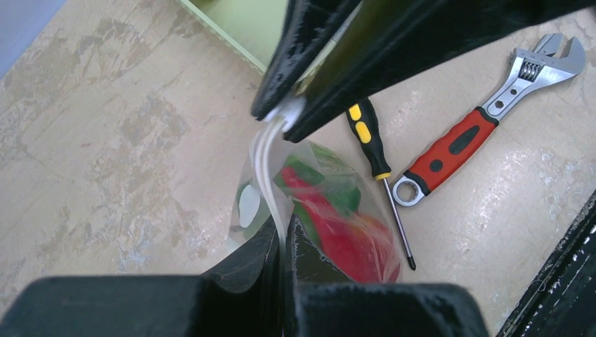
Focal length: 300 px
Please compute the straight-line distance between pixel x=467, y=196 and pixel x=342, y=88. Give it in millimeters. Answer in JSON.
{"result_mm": 291}
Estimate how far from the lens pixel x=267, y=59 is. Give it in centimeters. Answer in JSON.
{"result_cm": 38}
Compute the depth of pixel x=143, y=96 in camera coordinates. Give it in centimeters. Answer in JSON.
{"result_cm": 40}
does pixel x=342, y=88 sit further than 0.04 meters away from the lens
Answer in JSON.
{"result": true}
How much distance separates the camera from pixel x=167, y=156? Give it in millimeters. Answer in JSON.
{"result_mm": 380}
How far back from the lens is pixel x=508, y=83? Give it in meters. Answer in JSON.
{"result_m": 0.32}
